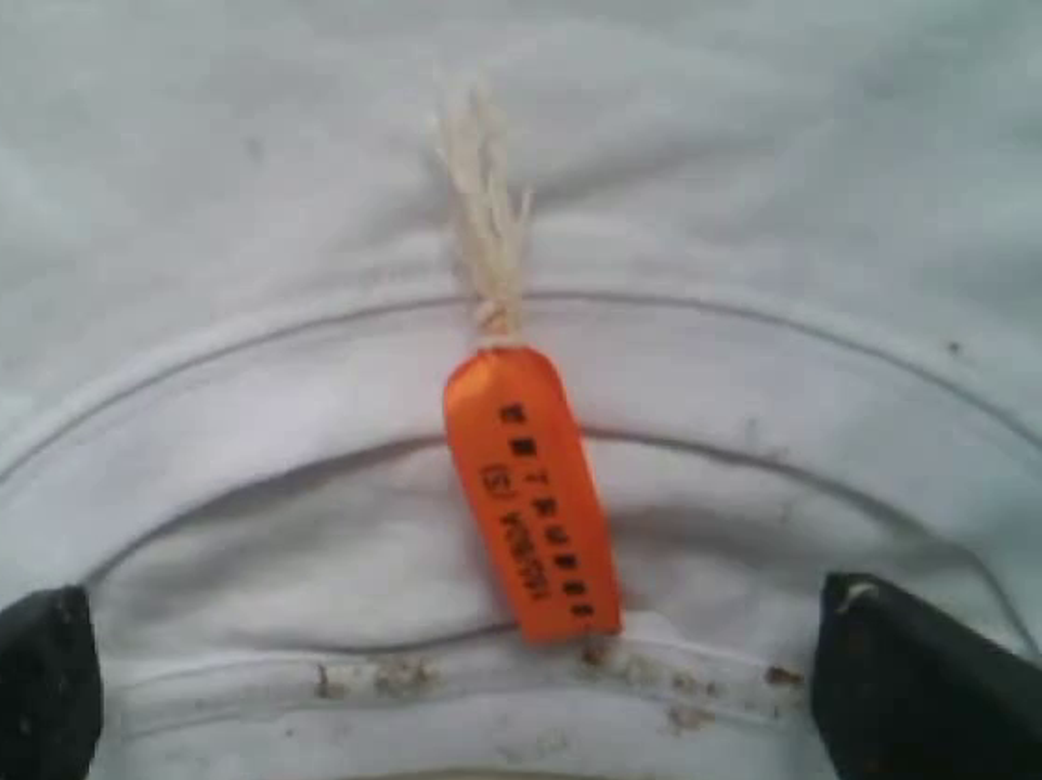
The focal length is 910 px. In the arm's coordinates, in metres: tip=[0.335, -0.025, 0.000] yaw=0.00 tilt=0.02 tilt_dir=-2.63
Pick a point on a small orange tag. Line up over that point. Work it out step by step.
Small orange tag: pixel (532, 493)
Spot straight below the gripper: (457, 617)
Error right in the image ≈ 0.009 m
Error up in the image ≈ 0.024 m
Image right, in the arm's axes = (cos(yaw), sin(yaw)) = (cos(0.00), sin(0.00)) = (1.000, 0.000)
Image up, in the arm's axes = (-sin(yaw), cos(yaw)) = (0.000, 1.000)
Move = error right × image right + error up × image up = 0.009 × (1.000, 0.000) + 0.024 × (0.000, 1.000) = (0.009, 0.024) m
Target = tip + move = (0.335, -0.025) + (0.009, 0.024) = (0.344, -0.001) m
Length of the move = √(0.009² + 0.024²) = 0.026 m
Already lined up (within 0.02 m)? 0.026 ≥ 0.02, so no
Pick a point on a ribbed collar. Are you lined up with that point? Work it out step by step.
Ribbed collar: pixel (318, 699)
Spot straight below the gripper: (457, 617)
Error right in the image ≈ -0.020 m
Error up in the image ≈ -0.016 m
Image right, in the arm's axes = (cos(yaw), sin(yaw)) = (cos(0.00), sin(0.00)) = (1.000, 0.000)
Image up, in the arm's axes = (-sin(yaw), cos(yaw)) = (0.000, 1.000)
Move = error right × image right + error up × image up = -0.020 × (1.000, 0.000) + (-0.016) × (0.000, 1.000) = (-0.020, -0.016) m
Target = tip + move = (0.335, -0.025) + (-0.020, -0.016) = (0.315, -0.041) m
Length of the move = √((-0.020)² + (-0.016)²) = 0.026 m
Lined up (within 0.02 m)? 0.026 ≥ 0.02, so no
